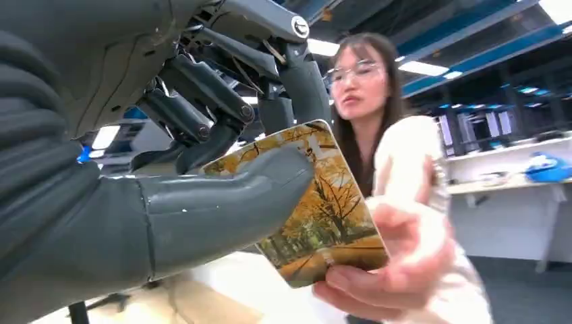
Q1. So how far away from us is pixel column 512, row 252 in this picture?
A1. 184.6 cm.

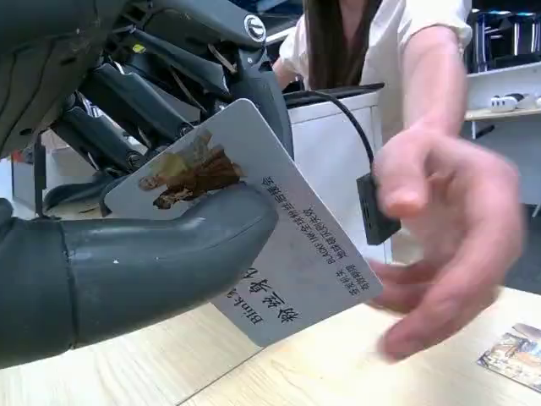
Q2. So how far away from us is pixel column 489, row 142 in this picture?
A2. 202.3 cm.

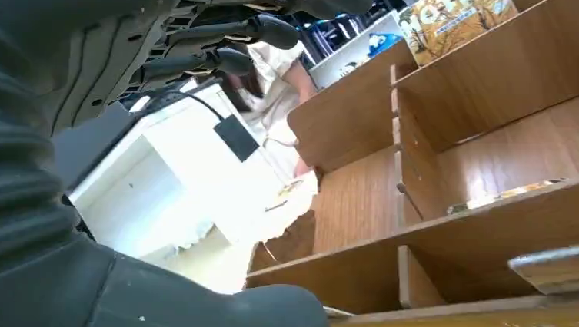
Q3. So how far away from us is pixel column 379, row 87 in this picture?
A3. 22.8 cm.

